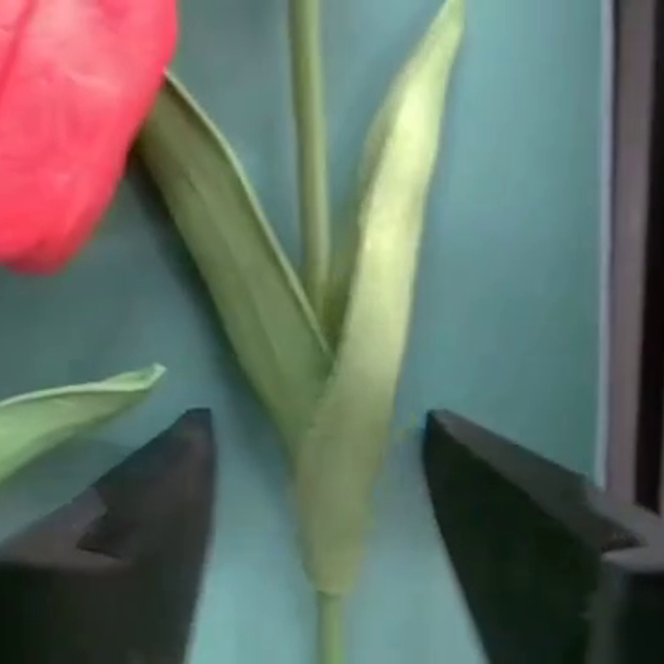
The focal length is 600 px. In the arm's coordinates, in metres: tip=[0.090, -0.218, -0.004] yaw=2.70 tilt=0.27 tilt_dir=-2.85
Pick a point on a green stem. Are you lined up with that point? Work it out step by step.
Green stem: pixel (331, 615)
Spot straight below the gripper: (333, 433)
Gap right in the picture ≈ 0.001 m
Gap up in the picture ≈ -0.040 m
Picture right, in the arm's axes = (cos(yaw), sin(yaw)) = (cos(2.70), sin(2.70)) = (-0.904, 0.427)
Picture up, in the arm's axes = (-sin(yaw), cos(yaw)) = (-0.427, -0.904)
Move = gap right × picture right + gap up × picture up = 0.001 × (-0.904, 0.427) + (-0.040) × (-0.427, -0.904) = (0.016, 0.037) m
Target = tip + move = (0.090, -0.218) + (0.016, 0.037) = (0.106, -0.181) m
Length of the move = √(0.016² + 0.037²) = 0.040 m
Lined up (within 0.02 m)? 0.040 ≥ 0.02, so no
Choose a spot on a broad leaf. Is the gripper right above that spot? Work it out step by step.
Broad leaf: pixel (260, 305)
Spot straight below the gripper: (333, 433)
Gap right in the picture ≈ -0.015 m
Gap up in the picture ≈ 0.024 m
Picture right, in the arm's axes = (cos(yaw), sin(yaw)) = (cos(2.70), sin(2.70)) = (-0.904, 0.427)
Picture up, in the arm's axes = (-sin(yaw), cos(yaw)) = (-0.427, -0.904)
Move = gap right × picture right + gap up × picture up = -0.015 × (-0.904, 0.427) + 0.024 × (-0.427, -0.904) = (0.003, -0.028) m
Target = tip + move = (0.090, -0.218) + (0.003, -0.028) = (0.093, -0.246) m
Length of the move = √(0.003² + (-0.028)²) = 0.028 m
Lined up (within 0.02 m)? 0.028 ≥ 0.02, so no
